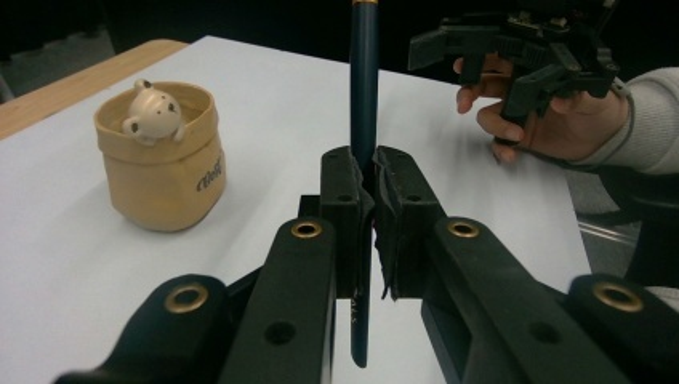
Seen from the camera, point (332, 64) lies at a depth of 50 cm.
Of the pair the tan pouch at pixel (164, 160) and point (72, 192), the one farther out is point (72, 192).
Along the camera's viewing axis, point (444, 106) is 43 cm out.
